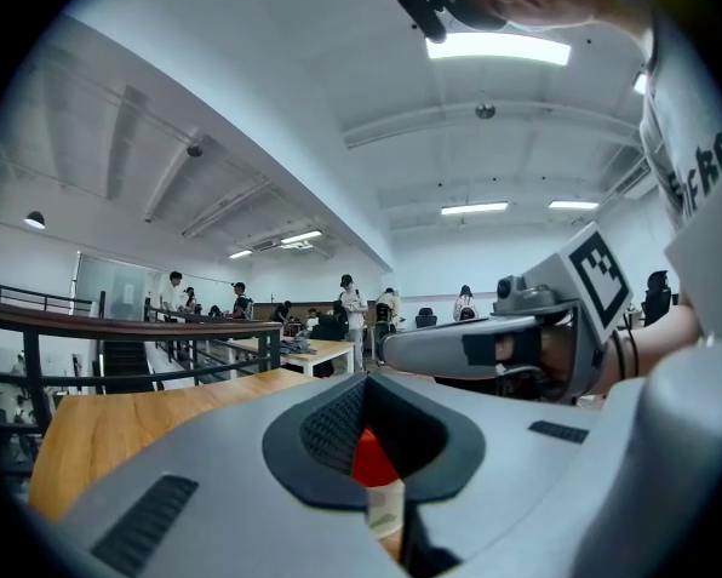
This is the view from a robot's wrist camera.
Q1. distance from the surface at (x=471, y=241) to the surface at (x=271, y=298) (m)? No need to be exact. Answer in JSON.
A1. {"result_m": 5.91}

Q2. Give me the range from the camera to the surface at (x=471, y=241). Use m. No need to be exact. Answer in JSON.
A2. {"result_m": 4.04}

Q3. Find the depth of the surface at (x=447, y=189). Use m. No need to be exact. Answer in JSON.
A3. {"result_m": 3.10}

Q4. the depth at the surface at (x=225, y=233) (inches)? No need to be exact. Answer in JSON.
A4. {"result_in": 179}

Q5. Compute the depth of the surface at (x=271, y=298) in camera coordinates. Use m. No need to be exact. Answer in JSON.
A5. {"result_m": 5.40}

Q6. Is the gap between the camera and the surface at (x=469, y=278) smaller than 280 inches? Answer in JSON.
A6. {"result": true}

